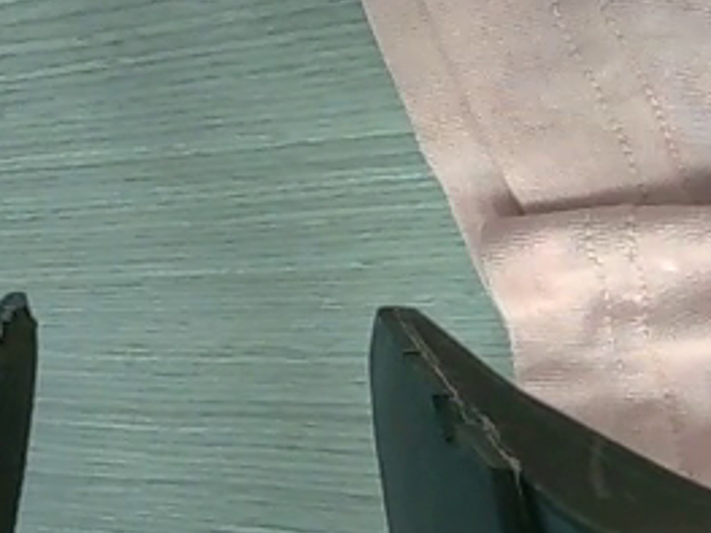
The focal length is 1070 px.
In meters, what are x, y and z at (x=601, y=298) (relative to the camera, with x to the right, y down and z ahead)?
(0.042, 0.005, 0.189)

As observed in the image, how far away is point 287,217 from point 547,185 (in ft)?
0.17

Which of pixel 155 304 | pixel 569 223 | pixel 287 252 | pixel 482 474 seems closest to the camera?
pixel 482 474

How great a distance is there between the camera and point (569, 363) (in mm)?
203

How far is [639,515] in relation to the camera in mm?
78

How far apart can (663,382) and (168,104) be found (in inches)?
4.02

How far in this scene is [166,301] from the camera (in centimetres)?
22.9

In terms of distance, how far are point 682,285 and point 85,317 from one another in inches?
5.11

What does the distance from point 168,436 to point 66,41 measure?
4.22 inches

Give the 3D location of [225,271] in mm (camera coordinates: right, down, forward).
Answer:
(-27, 1, 219)

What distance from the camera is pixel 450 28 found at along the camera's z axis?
0.17 metres

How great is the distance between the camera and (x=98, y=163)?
0.687 ft

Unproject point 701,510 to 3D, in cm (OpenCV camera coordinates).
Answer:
(2.5, 1.7, 8.0)

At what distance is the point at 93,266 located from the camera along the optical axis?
0.751ft

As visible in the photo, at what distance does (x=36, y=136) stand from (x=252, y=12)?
5.9 centimetres

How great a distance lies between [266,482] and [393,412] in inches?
5.29

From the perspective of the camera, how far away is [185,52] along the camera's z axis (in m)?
0.19

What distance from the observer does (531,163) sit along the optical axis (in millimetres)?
179

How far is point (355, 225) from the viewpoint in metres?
0.20

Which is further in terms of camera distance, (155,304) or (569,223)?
(155,304)

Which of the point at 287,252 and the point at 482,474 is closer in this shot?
the point at 482,474

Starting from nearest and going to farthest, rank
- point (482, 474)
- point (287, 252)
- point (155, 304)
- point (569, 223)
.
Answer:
point (482, 474)
point (569, 223)
point (287, 252)
point (155, 304)

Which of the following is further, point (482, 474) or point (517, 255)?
point (517, 255)
